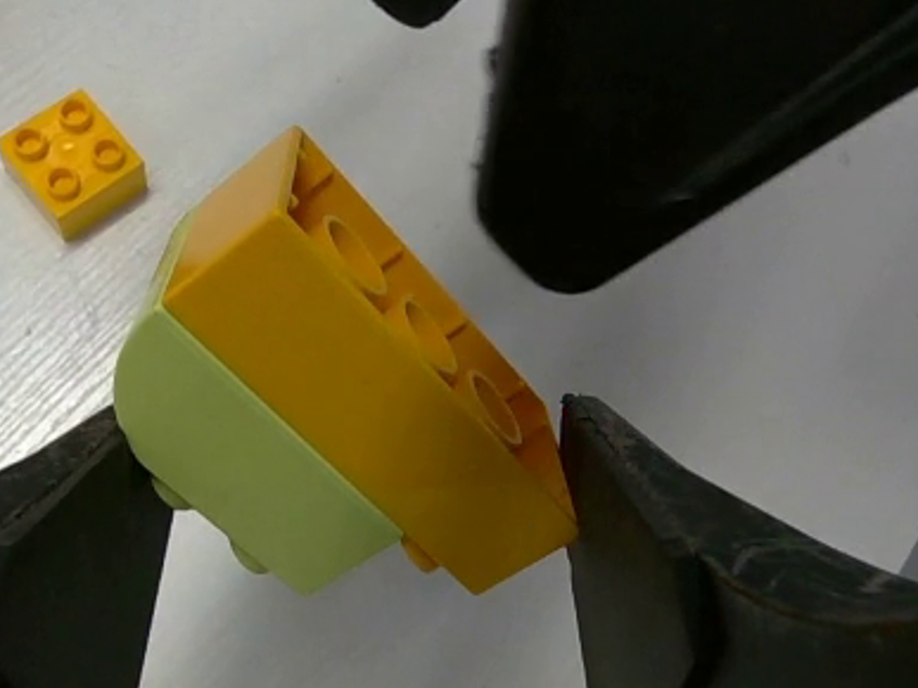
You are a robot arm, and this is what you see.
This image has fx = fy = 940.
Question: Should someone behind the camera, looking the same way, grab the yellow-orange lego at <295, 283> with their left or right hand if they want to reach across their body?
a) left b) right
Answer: b

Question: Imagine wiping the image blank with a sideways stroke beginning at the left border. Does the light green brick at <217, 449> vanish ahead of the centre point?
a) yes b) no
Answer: a

